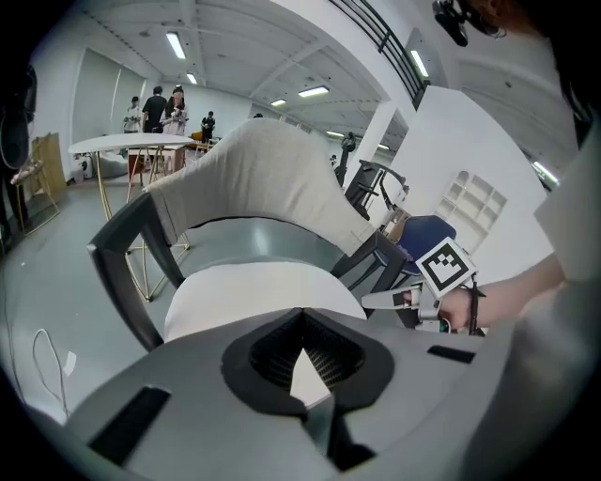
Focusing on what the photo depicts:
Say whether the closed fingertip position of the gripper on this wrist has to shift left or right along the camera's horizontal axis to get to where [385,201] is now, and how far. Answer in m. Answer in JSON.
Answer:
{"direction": "right", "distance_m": 1.128}

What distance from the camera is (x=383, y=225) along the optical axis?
7.293 ft

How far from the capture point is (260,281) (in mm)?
320

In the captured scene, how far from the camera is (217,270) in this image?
0.298 m

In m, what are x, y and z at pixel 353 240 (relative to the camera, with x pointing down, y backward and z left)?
(-0.001, -0.388, -0.152)

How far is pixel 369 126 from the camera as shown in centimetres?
200.7

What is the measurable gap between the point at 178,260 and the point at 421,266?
3.459 feet

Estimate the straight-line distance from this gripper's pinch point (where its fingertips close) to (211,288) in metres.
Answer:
0.248

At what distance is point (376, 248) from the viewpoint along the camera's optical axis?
0.351 m

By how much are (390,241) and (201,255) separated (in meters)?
1.005

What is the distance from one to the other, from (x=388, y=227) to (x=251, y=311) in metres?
2.469

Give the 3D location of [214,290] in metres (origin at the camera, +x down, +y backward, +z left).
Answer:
(0.105, -0.260, 0.176)

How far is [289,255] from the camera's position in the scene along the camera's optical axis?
3.899 feet

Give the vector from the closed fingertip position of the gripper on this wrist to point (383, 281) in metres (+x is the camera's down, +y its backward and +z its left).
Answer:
(0.052, -0.215, -0.206)

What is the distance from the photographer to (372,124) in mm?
1961

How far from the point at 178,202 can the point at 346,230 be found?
39.2 centimetres

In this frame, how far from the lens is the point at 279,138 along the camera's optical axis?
0.327m

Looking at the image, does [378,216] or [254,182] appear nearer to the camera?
[254,182]

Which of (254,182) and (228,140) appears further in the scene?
(254,182)

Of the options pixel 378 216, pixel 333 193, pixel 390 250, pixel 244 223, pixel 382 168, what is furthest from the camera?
pixel 378 216

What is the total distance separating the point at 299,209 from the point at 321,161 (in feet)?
0.523

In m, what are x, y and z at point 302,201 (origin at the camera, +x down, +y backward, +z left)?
(-0.116, -0.415, -0.009)

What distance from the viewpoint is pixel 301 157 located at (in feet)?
1.202

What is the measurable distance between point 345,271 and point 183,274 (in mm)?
827

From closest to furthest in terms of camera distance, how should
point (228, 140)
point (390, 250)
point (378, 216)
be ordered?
point (228, 140) → point (390, 250) → point (378, 216)

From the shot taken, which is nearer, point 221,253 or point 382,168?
point 221,253

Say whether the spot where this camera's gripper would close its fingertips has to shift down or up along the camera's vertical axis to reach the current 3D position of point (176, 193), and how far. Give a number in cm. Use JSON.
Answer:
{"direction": "up", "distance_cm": 12.7}
